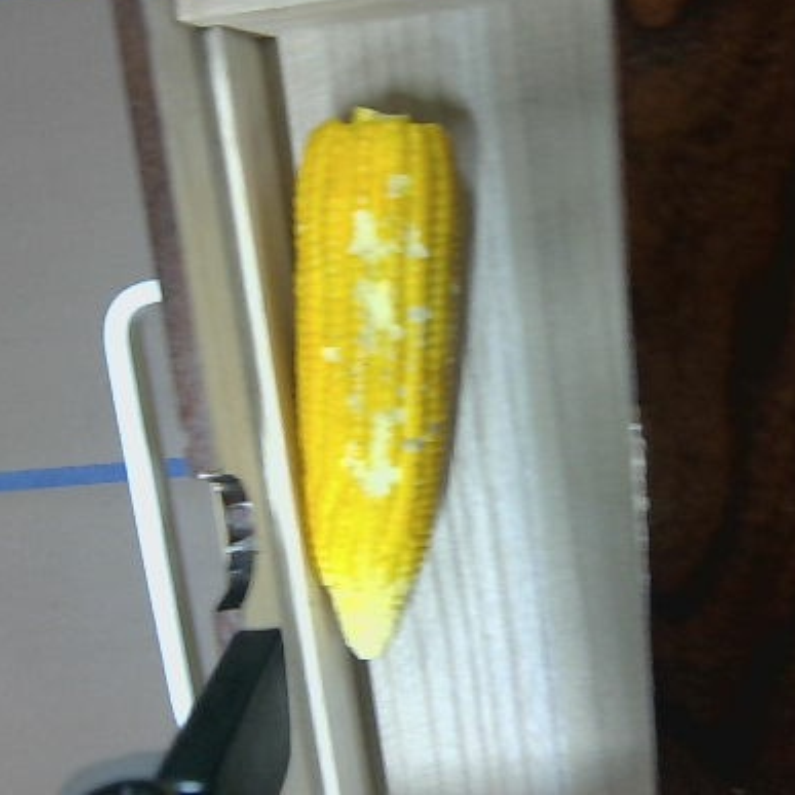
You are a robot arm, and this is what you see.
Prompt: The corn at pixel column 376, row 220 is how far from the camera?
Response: 30.4 centimeters.

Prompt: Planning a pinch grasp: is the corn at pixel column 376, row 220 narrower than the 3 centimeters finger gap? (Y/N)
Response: N.

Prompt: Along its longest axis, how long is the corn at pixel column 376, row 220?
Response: 19.0 centimeters.

